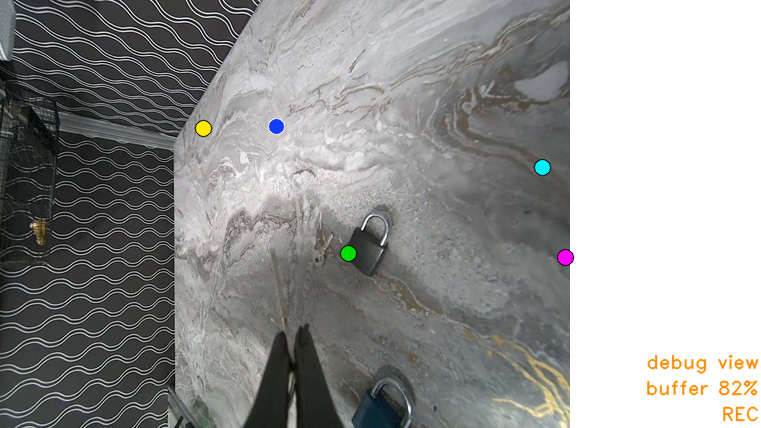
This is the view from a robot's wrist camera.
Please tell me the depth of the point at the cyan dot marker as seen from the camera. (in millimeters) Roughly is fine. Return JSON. {"value_mm": 129}
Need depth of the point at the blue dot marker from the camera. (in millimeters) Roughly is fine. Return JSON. {"value_mm": 337}
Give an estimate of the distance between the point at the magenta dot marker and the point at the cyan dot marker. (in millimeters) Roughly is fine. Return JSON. {"value_mm": 47}
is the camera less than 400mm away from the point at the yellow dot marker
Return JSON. {"value": false}
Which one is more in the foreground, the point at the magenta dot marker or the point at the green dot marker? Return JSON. {"value": "point at the magenta dot marker"}
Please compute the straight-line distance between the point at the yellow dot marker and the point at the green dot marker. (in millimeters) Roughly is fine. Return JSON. {"value_mm": 497}
